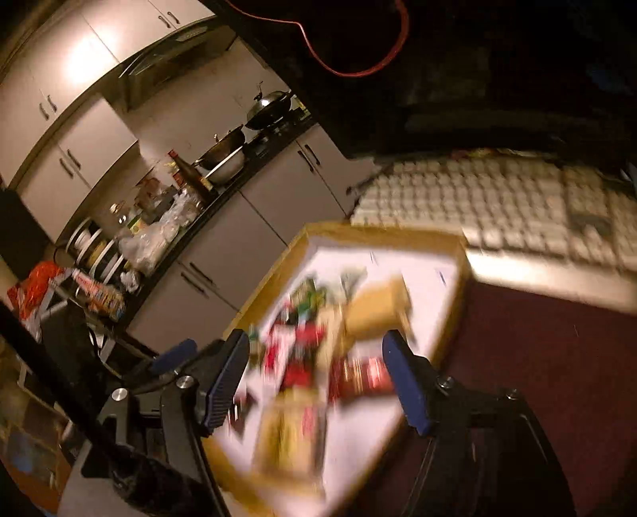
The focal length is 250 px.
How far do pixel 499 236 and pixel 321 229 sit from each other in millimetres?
231

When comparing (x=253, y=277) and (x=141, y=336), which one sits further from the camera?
(x=253, y=277)

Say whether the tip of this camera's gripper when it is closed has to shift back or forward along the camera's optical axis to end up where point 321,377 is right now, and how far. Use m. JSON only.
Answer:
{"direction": "forward", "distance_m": 0.089}

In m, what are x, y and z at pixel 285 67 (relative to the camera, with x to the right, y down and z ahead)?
(-0.049, -0.309, 0.280)

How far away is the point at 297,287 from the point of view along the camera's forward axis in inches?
12.07

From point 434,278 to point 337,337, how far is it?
0.12 m

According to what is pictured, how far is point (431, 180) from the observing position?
11.04 inches

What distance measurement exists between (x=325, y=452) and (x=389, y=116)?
1.341 ft

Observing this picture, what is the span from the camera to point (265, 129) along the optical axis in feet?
4.06

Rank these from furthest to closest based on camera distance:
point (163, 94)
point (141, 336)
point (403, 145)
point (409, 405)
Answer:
point (163, 94), point (141, 336), point (403, 145), point (409, 405)

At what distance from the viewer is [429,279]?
0.24 m

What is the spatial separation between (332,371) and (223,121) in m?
1.58

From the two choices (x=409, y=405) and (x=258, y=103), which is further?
(x=258, y=103)

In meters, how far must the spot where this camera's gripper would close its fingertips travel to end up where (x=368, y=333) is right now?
0.11

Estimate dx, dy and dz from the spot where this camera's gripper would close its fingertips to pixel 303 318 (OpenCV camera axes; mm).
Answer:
(-16, 19, 145)

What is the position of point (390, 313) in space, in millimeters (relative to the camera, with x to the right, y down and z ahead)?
(63, 38, 201)

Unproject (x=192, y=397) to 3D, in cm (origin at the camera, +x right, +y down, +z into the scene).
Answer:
(-4.4, 4.5, 7.0)

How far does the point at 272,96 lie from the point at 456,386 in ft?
4.88

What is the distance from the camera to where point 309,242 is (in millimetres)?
363

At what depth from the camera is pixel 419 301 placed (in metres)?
0.23

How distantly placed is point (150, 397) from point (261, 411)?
20.5 cm

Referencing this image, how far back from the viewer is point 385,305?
8.26 inches

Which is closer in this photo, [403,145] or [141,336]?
[403,145]

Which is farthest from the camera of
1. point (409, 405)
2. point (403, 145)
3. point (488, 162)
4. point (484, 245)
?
point (403, 145)

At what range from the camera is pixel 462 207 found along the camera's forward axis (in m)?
0.24

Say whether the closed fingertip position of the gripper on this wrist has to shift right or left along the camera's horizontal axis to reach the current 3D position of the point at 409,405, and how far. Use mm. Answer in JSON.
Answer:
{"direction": "right", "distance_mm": 33}

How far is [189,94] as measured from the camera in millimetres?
1068
